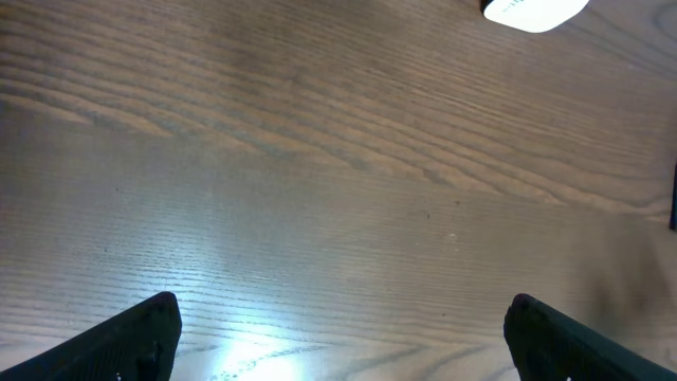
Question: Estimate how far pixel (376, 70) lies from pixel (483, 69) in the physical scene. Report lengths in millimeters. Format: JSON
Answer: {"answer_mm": 126}

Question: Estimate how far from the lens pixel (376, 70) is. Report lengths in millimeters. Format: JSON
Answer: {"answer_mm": 337}

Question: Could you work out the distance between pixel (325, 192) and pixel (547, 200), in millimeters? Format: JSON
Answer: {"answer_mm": 275}

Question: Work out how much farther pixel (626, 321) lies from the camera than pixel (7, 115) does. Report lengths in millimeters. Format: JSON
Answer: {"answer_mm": 211}

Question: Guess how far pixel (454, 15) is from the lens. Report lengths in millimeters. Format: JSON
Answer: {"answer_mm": 356}

